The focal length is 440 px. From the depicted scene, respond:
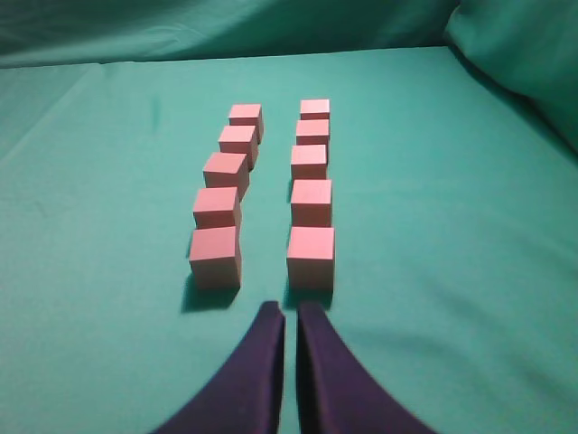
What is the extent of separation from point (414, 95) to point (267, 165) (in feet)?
0.72

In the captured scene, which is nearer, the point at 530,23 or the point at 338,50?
the point at 530,23

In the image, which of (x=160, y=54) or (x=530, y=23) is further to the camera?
(x=160, y=54)

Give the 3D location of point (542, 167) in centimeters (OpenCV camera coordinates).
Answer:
(22.0, -2.9, 39.1)

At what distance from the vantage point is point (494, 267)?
0.30 m

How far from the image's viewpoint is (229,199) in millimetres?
331

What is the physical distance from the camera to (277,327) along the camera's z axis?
100 mm

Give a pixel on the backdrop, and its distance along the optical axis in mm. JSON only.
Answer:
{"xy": [524, 54], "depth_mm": 473}

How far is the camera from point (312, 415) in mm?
75

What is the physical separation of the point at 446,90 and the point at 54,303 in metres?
0.46

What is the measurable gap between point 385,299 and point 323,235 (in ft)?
0.18

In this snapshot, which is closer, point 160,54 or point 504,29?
point 504,29

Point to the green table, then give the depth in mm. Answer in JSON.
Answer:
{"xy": [108, 344], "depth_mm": 268}

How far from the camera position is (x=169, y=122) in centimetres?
49.8

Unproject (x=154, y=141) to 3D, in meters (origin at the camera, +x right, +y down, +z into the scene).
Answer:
(-0.143, -0.062, 0.465)

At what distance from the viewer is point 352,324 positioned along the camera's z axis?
0.27 m

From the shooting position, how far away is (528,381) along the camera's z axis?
0.23 metres

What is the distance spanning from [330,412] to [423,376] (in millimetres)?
192

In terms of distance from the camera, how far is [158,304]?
0.29 metres
